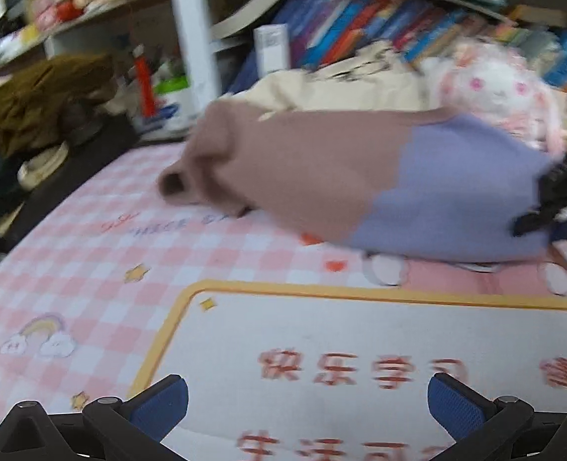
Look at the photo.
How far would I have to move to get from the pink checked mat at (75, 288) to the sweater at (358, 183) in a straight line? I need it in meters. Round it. 0.30 meters
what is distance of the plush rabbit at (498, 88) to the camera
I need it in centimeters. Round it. 39 centimeters
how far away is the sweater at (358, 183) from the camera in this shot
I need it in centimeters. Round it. 31 centimeters
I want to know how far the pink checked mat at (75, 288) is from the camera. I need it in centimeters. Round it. 34 centimeters
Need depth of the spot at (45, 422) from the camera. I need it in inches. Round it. 3 inches
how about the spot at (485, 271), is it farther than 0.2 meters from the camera yes
